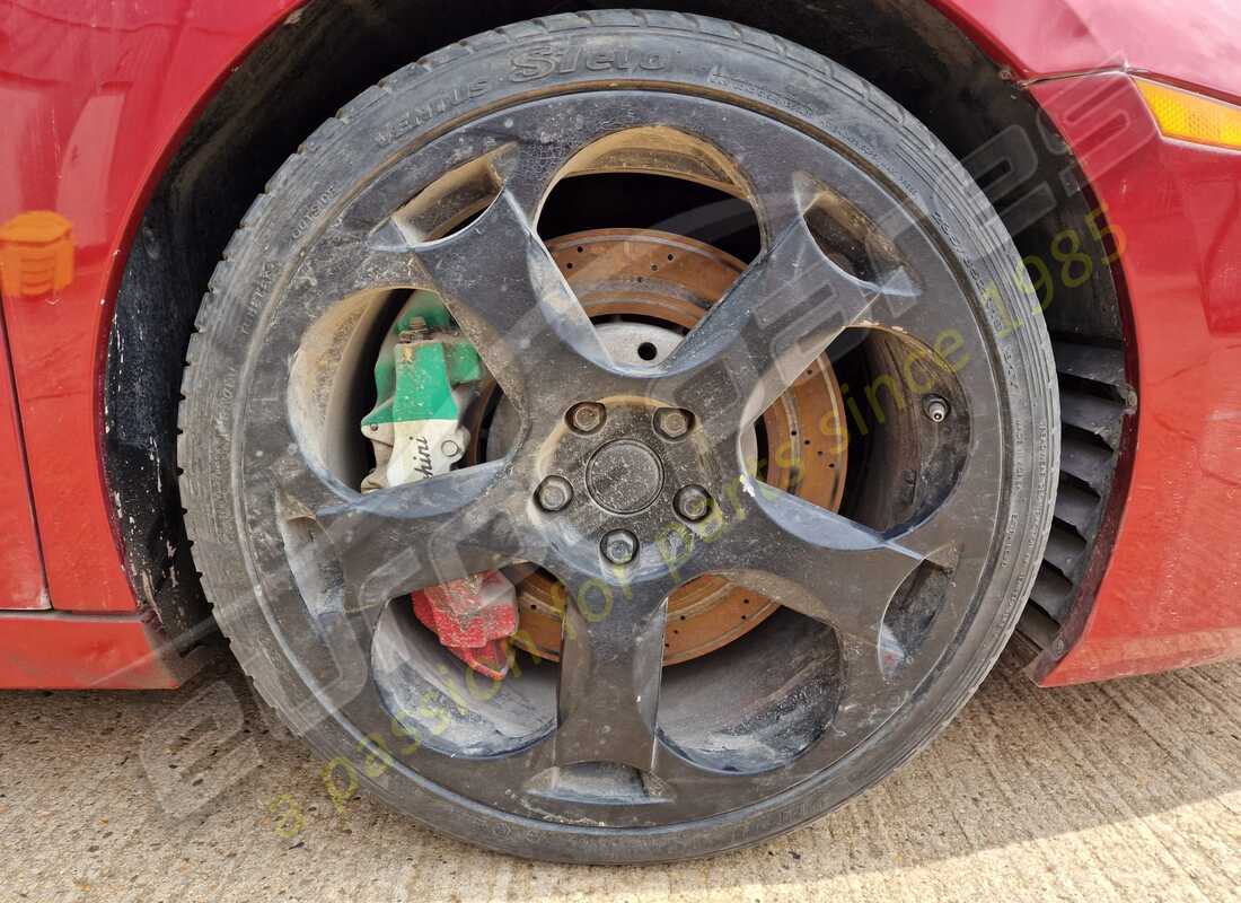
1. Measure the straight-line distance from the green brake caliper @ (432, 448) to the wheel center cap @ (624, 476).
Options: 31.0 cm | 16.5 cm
16.5 cm
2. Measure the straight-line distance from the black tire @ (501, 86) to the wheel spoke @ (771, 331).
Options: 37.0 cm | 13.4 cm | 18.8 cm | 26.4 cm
26.4 cm
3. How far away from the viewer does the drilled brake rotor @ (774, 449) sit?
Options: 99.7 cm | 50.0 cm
99.7 cm
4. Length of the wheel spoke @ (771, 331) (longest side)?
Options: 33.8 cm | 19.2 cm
19.2 cm
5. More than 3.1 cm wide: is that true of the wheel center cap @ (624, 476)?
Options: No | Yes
Yes
